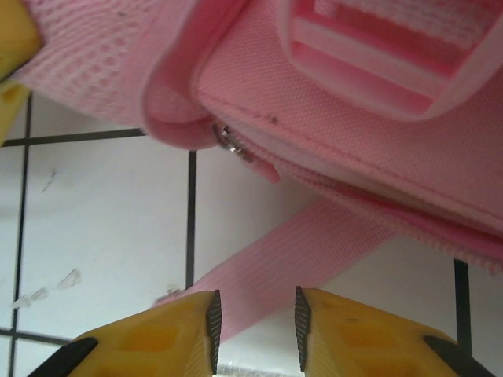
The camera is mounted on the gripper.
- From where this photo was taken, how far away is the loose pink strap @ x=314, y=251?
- Approximately 4.5 inches.
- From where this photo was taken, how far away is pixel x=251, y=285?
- Approximately 4.7 inches.
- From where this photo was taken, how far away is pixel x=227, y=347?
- Approximately 4.8 inches.
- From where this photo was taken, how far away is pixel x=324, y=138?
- Approximately 2.6 inches.
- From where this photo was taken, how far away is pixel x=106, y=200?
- Approximately 5.8 inches.
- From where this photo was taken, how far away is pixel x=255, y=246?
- Approximately 4.8 inches.
